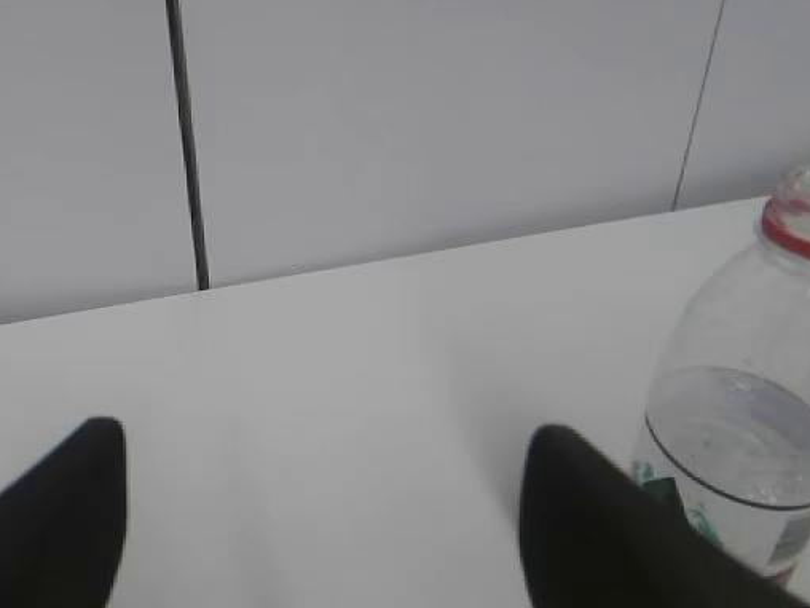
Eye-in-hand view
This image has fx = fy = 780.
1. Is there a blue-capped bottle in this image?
No.
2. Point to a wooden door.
No wooden door in this image.
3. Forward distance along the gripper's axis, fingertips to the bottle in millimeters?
106
